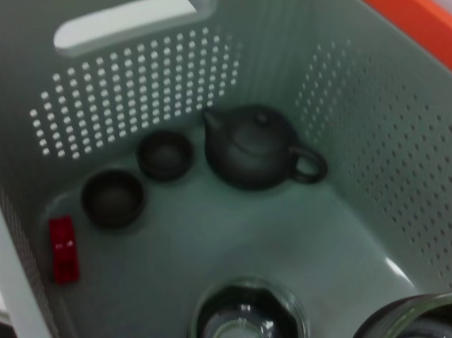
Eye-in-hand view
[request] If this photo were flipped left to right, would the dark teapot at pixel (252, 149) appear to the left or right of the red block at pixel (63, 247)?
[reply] Left.
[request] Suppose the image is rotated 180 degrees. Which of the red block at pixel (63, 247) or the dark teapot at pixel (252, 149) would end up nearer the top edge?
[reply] The red block.
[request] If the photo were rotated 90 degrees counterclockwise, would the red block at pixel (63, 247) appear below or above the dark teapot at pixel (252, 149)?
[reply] Below.
